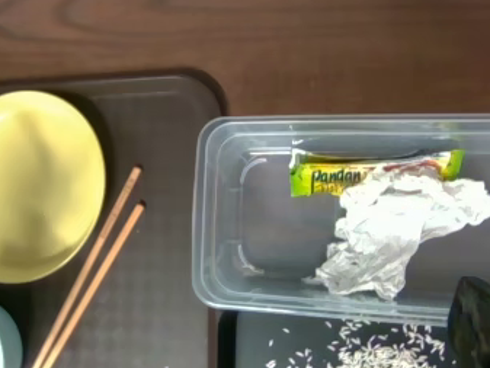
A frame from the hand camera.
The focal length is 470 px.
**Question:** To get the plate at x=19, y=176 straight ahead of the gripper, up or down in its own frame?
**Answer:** In the gripper frame, the vertical direction toward the plate at x=19, y=176 is down.

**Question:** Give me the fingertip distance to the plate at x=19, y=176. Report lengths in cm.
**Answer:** The plate at x=19, y=176 lies roughly 43.1 cm from the fingertips.

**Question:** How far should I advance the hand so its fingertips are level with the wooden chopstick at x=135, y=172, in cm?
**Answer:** The forward offset of the wooden chopstick at x=135, y=172 from the gripper's fingertips along the gripper's pointing direction is 32.8 cm.

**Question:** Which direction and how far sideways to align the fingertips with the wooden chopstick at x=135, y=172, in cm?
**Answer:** The lateral move that lines the hand up with the wooden chopstick at x=135, y=172 is 7.4 cm left.

